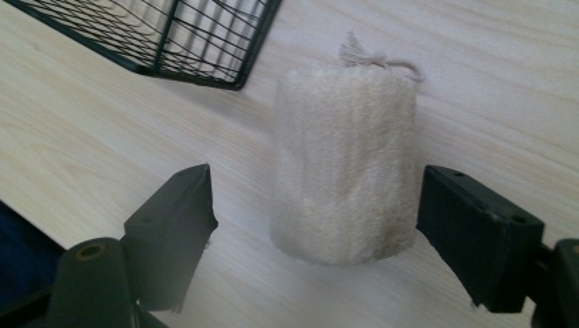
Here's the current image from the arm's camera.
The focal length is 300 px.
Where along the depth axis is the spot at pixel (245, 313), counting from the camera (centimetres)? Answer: Approximately 20.7 centimetres
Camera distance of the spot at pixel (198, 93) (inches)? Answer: Approximately 7.6 inches
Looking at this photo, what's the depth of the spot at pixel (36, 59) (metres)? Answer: Approximately 0.237 metres
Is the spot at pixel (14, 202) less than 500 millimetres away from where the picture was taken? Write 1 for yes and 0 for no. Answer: 1
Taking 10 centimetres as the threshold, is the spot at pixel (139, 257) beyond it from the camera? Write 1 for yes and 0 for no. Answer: 0
